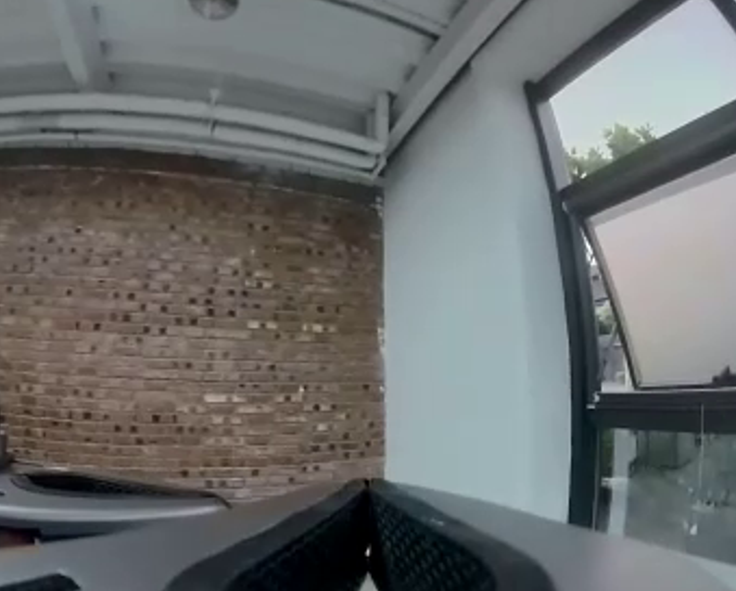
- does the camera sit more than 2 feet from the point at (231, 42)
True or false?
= true
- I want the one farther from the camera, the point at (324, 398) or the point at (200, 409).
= point at (324, 398)
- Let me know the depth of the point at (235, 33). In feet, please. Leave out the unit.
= 4.7
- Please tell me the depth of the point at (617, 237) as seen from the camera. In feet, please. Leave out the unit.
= 3.7
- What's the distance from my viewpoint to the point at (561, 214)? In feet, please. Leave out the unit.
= 4.0
